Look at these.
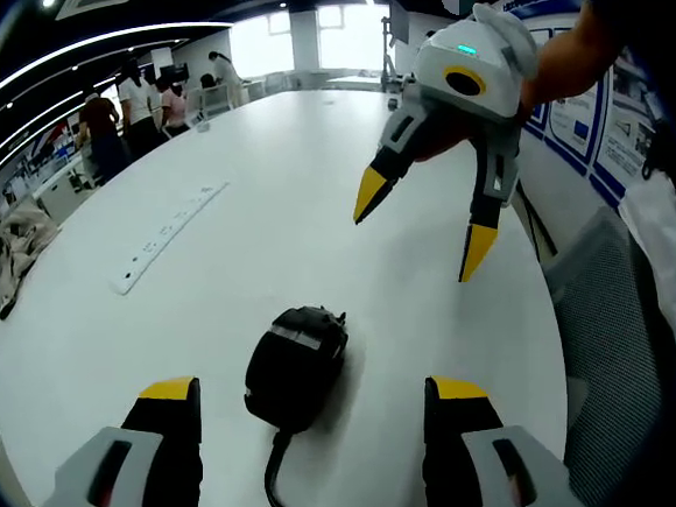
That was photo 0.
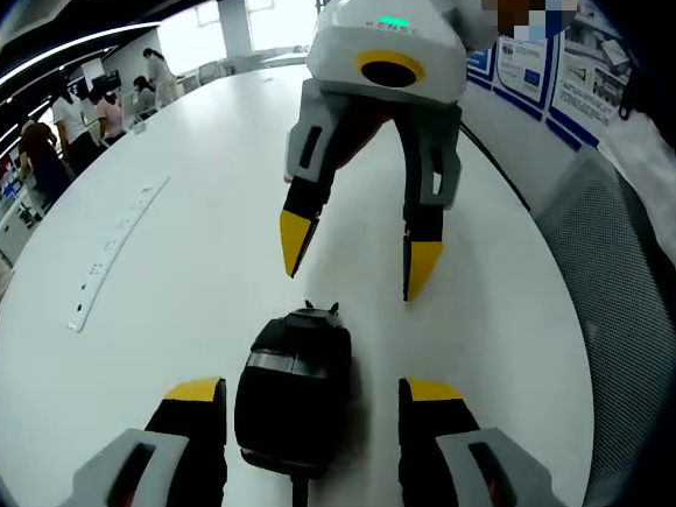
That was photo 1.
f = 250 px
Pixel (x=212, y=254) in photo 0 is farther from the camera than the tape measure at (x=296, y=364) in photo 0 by 17.7cm.
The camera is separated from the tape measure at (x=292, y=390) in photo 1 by 8.2cm.
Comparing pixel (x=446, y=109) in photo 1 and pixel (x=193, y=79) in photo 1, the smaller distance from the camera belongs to pixel (x=446, y=109) in photo 1.
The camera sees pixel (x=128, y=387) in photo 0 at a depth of 15.8cm.
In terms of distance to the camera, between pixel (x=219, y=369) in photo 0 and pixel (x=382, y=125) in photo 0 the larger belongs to pixel (x=382, y=125) in photo 0.
